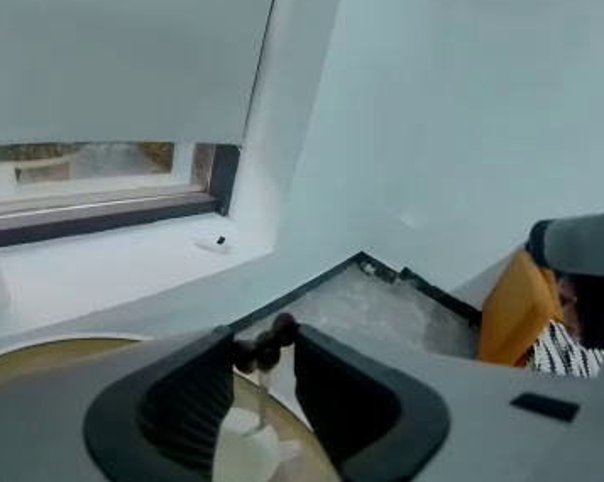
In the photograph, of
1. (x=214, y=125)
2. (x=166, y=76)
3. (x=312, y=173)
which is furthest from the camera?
(x=312, y=173)

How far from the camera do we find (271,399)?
361 millimetres

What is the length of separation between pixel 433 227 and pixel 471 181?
33.7 centimetres

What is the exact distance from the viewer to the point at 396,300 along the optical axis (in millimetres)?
1491

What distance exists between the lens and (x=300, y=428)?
1.081 ft

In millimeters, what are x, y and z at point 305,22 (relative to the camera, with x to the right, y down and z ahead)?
(27, -579, 539)

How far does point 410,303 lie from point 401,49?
1325 millimetres

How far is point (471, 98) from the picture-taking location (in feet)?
3.759

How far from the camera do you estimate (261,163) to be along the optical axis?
0.759m

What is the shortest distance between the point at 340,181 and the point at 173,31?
720mm

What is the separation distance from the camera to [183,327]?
2.192ft

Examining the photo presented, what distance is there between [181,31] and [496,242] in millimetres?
1701

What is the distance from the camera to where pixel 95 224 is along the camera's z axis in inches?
22.89

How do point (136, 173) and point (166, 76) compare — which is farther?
point (136, 173)

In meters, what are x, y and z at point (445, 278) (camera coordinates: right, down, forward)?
(0.888, 0.244, 1.520)

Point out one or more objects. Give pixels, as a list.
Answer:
- thin spoon (269, 342)

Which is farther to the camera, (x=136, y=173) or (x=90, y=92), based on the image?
(x=136, y=173)

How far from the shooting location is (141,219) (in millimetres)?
691
